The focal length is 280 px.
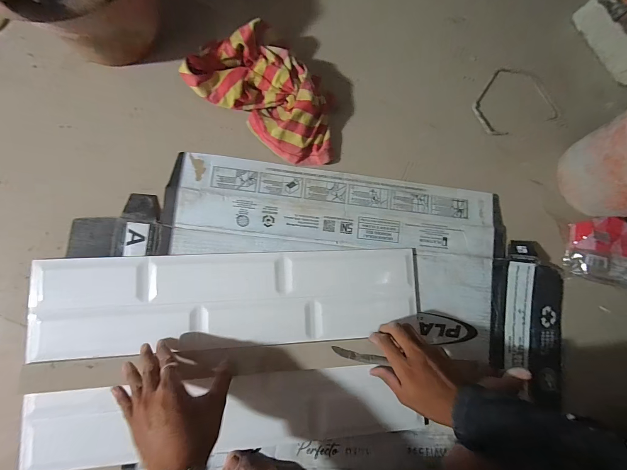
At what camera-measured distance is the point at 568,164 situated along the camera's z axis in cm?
53.3

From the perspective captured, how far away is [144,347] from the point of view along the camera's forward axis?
0.410 m

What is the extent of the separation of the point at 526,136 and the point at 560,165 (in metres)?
0.087

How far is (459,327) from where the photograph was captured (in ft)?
1.676

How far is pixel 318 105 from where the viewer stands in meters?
0.483

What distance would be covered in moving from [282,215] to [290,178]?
68mm

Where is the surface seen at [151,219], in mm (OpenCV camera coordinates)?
(-260, -26, 458)

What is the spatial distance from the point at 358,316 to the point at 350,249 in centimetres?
11.4

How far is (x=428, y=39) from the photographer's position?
1.762ft

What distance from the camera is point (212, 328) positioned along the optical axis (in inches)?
17.55

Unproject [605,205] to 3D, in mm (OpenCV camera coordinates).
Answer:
(497, -50, 485)

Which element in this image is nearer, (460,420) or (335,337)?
(460,420)

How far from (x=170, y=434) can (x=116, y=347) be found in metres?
0.179

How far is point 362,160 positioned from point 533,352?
0.506 m

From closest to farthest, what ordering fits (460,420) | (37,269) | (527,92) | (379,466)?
(460,420) → (37,269) → (379,466) → (527,92)

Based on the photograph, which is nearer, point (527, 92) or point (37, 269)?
point (37, 269)

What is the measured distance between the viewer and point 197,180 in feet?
1.550

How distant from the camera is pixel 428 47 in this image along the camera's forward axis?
0.537 meters

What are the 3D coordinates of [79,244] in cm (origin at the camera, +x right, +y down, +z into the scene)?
(-37.0, 1.5, 45.1)

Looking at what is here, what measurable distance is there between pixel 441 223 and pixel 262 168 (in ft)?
1.108

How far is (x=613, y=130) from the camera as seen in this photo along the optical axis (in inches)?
17.66

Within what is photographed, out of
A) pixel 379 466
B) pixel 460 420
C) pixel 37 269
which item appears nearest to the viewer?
pixel 460 420
